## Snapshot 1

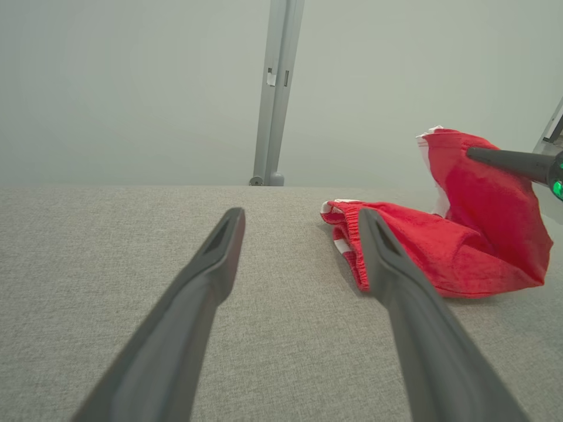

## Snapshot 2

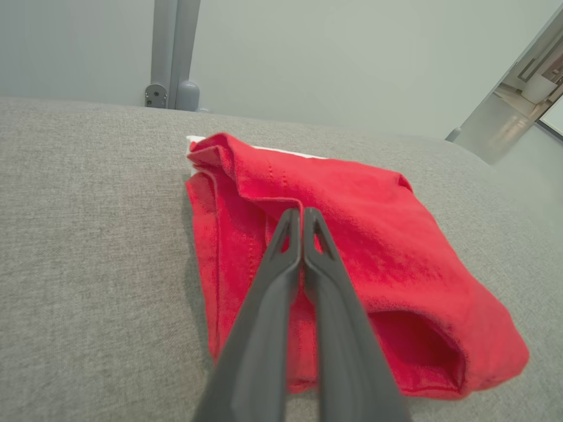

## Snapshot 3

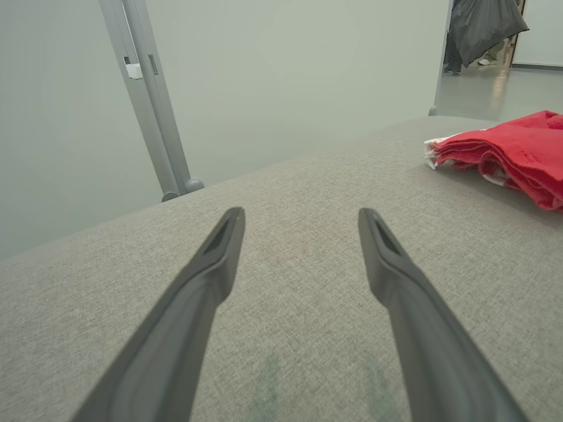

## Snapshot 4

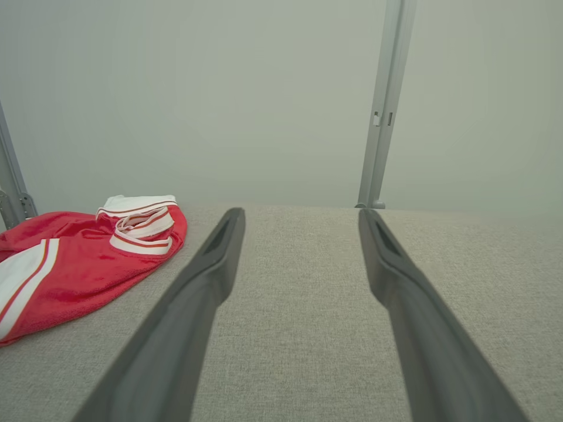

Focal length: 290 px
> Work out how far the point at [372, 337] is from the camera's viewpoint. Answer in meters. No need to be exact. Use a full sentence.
Looking through the camera, the point at [372, 337] is about 0.26 metres away.
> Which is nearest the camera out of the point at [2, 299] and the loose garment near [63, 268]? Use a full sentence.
When the point at [2, 299] and the loose garment near [63, 268] are compared by distance to the camera, the closer is the point at [2, 299].
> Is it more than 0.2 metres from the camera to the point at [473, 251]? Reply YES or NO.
YES
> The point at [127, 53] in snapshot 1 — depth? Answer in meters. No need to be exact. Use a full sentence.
The point at [127, 53] in snapshot 1 appears at a camera distance of 0.55 metres.
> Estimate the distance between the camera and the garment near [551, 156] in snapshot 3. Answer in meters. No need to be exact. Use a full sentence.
The estimated depth of the garment near [551, 156] in snapshot 3 from the camera is 0.22 metres.
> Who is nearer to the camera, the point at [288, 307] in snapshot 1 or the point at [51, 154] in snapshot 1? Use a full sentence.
Between the point at [288, 307] in snapshot 1 and the point at [51, 154] in snapshot 1, the one that comes first in depth is the point at [288, 307] in snapshot 1.
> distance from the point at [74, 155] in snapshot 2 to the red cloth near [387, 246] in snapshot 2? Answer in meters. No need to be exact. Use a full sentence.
In the real scene, the point at [74, 155] in snapshot 2 and the red cloth near [387, 246] in snapshot 2 are separated by 0.19 metres, point to point.
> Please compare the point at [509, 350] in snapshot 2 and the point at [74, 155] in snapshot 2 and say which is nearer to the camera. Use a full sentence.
Of the point at [509, 350] in snapshot 2 and the point at [74, 155] in snapshot 2, nearest the camera position is the point at [509, 350] in snapshot 2.
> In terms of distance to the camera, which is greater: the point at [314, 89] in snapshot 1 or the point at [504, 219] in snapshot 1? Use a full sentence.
Of the point at [314, 89] in snapshot 1 and the point at [504, 219] in snapshot 1, the more distant from the viewpoint is the point at [314, 89] in snapshot 1.
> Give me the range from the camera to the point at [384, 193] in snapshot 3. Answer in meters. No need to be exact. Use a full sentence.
The depth at the point at [384, 193] in snapshot 3 is 0.27 metres.
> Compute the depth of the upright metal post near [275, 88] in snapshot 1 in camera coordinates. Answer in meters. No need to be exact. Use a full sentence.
Measured from the camera, the upright metal post near [275, 88] in snapshot 1 is 0.67 metres away.
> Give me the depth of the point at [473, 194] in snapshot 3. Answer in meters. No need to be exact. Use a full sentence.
The estimated depth of the point at [473, 194] in snapshot 3 from the camera is 0.26 metres.
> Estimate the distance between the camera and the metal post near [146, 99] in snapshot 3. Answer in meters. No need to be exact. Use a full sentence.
The camera is separated from the metal post near [146, 99] in snapshot 3 by 0.54 metres.
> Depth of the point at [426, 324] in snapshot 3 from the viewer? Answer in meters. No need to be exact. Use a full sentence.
The depth at the point at [426, 324] in snapshot 3 is 0.07 metres.
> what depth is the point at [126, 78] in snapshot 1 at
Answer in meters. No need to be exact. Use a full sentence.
The image puts the point at [126, 78] in snapshot 1 at a depth of 0.57 metres.
